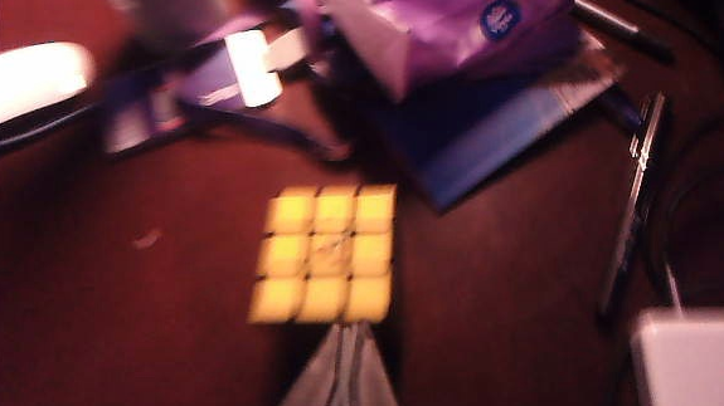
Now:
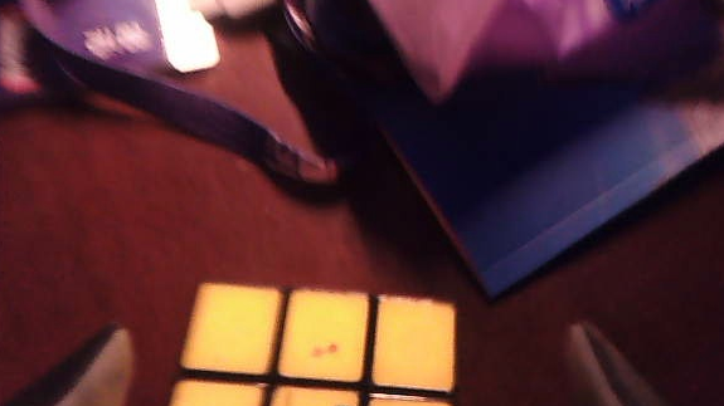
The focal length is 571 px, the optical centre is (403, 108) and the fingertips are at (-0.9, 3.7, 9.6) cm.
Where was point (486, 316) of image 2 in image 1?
[436, 223]
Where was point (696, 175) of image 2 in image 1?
[570, 126]
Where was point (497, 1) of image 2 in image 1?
[408, 44]
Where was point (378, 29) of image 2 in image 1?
[362, 67]
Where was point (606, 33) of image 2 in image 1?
[485, 49]
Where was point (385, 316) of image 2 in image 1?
[360, 201]
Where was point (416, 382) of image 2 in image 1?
[373, 227]
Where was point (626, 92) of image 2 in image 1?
[518, 82]
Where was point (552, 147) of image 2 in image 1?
[472, 121]
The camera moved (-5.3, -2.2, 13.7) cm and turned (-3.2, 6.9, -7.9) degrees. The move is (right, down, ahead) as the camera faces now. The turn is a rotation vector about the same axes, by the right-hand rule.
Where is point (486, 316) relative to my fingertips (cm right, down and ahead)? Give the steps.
Match in image 1: (436, 223)
Lens distortion: small
With the camera's turn undone = (436, 223) rotated by (3.2, -6.9, 7.9) degrees = (354, 189)
Disparity in x = 354 - 486 = -132 px
Pixels from centre = 354 - 403 = -49 px
Depth = (focal length × move right - pixels from centre × move ahead) / disparity = (571 × (-5.3) - (-49) × 13.7) / (-132) = (-3026.3 - (-671.3)) / (-132) = -2355 / (-132) = 17.8 cm
Right of the camera = (x - centre x) × depth / focal length = (486 - 403) × 17.8 / 571 = 2.6 cm
Down from the camera = (y - centre y) × depth / focal length = (316 - 108) × 17.8 / 571 = 6.5 cm
From the fingertips = (right, down, depth) - fingertips = (2.6, 6.5, 17.8) - (-0.9, 3.7, 9.6) = (3.5, 2.8, 8.2) cm
Is that point where the fingertips would close? no
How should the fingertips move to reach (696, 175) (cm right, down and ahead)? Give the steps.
Match in image 1: (570, 126)
Lens distortion: small
With the camera's turn undone = (570, 126) rotated by (3.2, -6.9, 7.9) degrees = (496, 112)
Disparity in x = 496 - 696 = -200 px
Pixels from centre = 496 - 403 = 93 px
Depth = (focal length × move right - pixels from centre × move ahead) / disparity = (571 × (-5.3) - 93 × 13.7) / (-200) = (-3026.3 - 1274.1) / (-200) = -4300.4 / (-200) = 21.5 cm
Right of the camera = (x - centre x) × depth / focal length = (696 - 403) × 21.5 / 571 = 11.0 cm
Down from the camera = (y - centre y) × depth / focal length = (175 - 108) × 21.5 / 571 = 2.5 cm
From the fingertips = (right, down, depth) - fingertips = (11.0, 2.5, 21.5) - (-0.9, 3.7, 9.6) = (11.9, -1.2, 11.9) cm
Is that point where the fingertips would close? no
